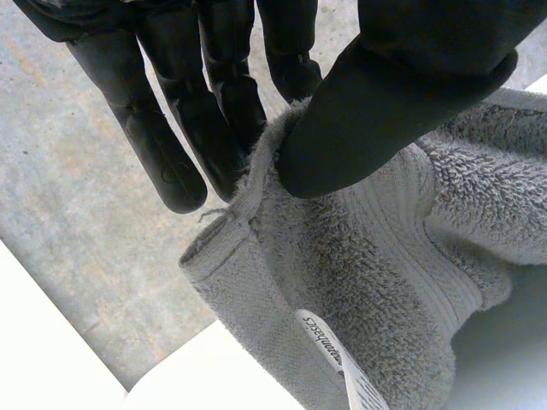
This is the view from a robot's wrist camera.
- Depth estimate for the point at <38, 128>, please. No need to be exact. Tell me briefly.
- Somewhere near 24 inches.
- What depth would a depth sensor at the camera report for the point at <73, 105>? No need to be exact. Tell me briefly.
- Estimated at 24 inches.
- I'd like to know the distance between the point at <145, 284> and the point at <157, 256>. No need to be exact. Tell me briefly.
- Approximately 2 inches.
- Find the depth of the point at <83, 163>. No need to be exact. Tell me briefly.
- 25 inches or so.
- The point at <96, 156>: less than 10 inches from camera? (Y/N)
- N
